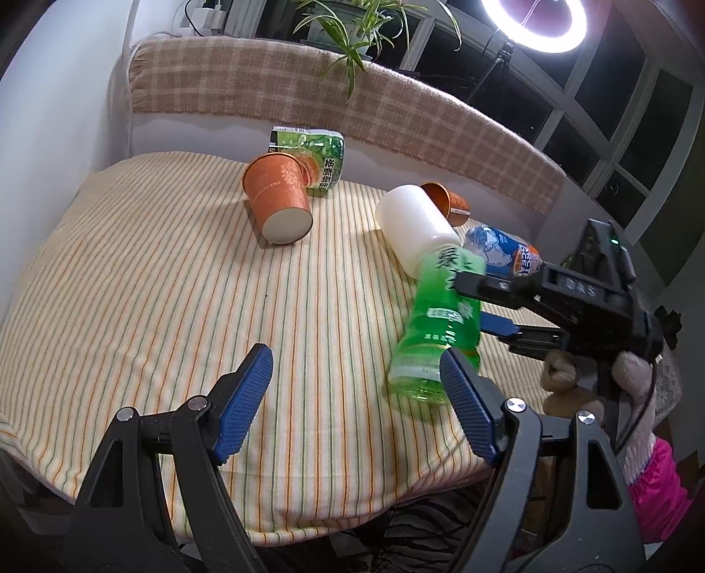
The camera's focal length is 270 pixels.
[request] Let me know the depth of the green-label cup at (315,152). Don't use digits.
[reply] thirty-one centimetres
[request] How big is the depth gap between the white cup at (417,232) and point (455,361)? Don't use digits.
[reply] seventeen centimetres
[request] Which is closest to the camera between the orange paper cup at (278,203) and the gold cup at (450,201)?
[reply] the orange paper cup
[request] Which is farther from the spot the photo was taken from, point (235,258) or the blue-orange cup at (502,256)?
[reply] the blue-orange cup at (502,256)
[request] How far off is point (314,231) from whoever took this picture? Don't use digits.
[reply] thirty centimetres
[request] I'd like to know the distance between the orange paper cup at (278,203) and the green-label cup at (315,152). Don't use digits.
[reply] eleven centimetres
